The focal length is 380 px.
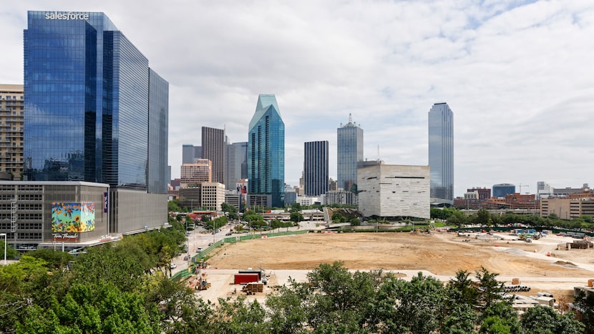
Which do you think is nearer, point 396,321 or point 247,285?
point 396,321

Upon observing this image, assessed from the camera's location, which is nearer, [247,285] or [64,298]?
[64,298]

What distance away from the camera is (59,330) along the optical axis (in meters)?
22.9

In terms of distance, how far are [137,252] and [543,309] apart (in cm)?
5360

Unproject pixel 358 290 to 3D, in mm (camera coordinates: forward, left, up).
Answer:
(33719, -5518, -11035)

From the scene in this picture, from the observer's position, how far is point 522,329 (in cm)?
2608

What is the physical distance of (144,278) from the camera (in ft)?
143

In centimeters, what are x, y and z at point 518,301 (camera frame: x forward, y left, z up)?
(5012, -2935, -1783)

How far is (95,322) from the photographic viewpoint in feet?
81.1

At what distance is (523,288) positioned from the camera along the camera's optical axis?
61594 millimetres

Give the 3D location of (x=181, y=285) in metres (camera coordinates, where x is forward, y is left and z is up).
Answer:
(41.56, 12.70, -12.97)

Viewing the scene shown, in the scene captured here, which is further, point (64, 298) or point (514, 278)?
point (514, 278)

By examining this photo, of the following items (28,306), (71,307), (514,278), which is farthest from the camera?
(514,278)

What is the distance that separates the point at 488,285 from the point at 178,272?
5423 centimetres

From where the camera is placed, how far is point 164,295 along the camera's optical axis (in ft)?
119

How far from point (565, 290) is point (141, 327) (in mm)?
65506

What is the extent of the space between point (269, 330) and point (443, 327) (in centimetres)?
1258

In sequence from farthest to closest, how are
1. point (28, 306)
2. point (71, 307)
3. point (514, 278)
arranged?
point (514, 278) > point (28, 306) > point (71, 307)

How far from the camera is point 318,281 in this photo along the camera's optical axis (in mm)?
35969

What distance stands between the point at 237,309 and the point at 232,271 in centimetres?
4817

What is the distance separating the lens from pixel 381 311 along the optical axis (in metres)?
28.5

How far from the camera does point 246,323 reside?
26125 millimetres

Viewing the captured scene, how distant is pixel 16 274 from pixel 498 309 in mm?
51874
